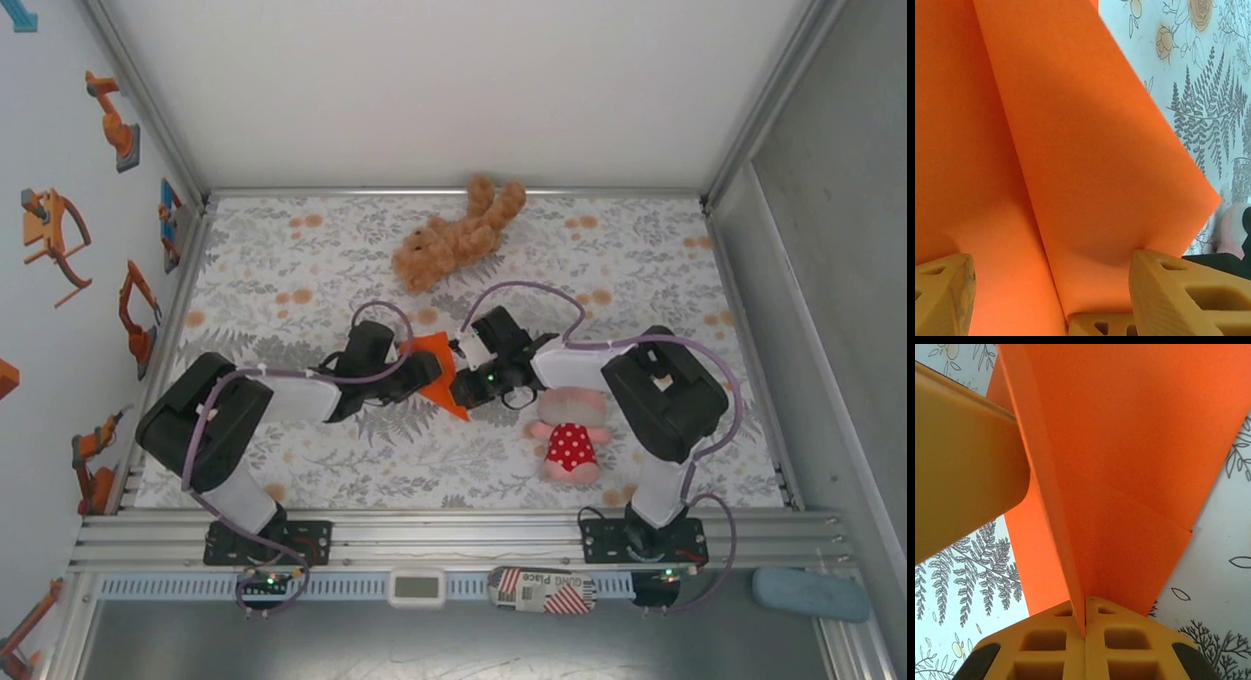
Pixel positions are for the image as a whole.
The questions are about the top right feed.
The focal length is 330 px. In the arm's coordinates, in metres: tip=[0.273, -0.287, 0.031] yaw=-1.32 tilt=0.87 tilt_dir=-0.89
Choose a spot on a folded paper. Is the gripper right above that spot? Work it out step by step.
Folded paper: pixel (1032, 111)
Going straight down, the gripper lands at: (1004, 247)
Offset right in the image ≈ -0.008 m, ignoring height (the point only appears right of the landing spot because of the viewpoint)
Offset up in the image ≈ 0.044 m
Image right, in the arm's axes = (cos(yaw), sin(yaw)) = (cos(-1.32), sin(-1.32)) = (0.248, -0.969)
Image up, in the arm's axes = (-sin(yaw), cos(yaw)) = (0.969, 0.248)
Move = offset right * image right + offset up * image up = -0.008 * (0.248, -0.969) + 0.044 * (0.969, 0.248) = (0.041, 0.019) m
Target = tip + move = (0.273, -0.287) + (0.041, 0.019) = (0.314, -0.268) m
Length of the move = sqrt(0.041^2 + 0.019^2) = 0.045 m
Lined up (within 0.02 m)? 0.045 >= 0.02, so no
